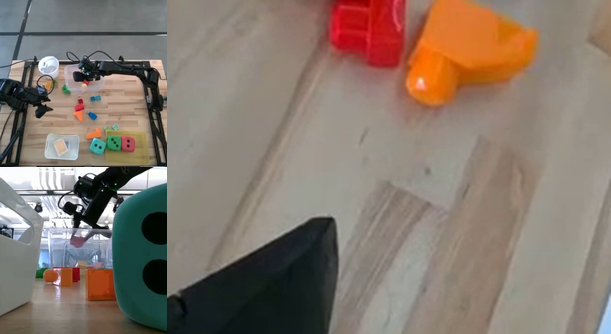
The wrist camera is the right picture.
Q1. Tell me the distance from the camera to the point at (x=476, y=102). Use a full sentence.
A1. The distance between the lens and the point at (x=476, y=102) is 0.357m.

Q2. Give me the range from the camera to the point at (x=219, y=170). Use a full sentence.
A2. Relative to the camera, the point at (x=219, y=170) sits at a depth of 0.318m.

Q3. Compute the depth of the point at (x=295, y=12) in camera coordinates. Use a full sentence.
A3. The point at (x=295, y=12) has a depth from the camera of 0.344m.

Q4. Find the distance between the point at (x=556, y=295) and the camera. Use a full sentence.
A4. The point at (x=556, y=295) sits 0.342m from the camera.

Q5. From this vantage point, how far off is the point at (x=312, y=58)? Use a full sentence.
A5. The range from the camera to the point at (x=312, y=58) is 0.341m.

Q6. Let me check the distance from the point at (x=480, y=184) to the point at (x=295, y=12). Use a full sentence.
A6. The actual distance between the point at (x=480, y=184) and the point at (x=295, y=12) is close to 0.140m.

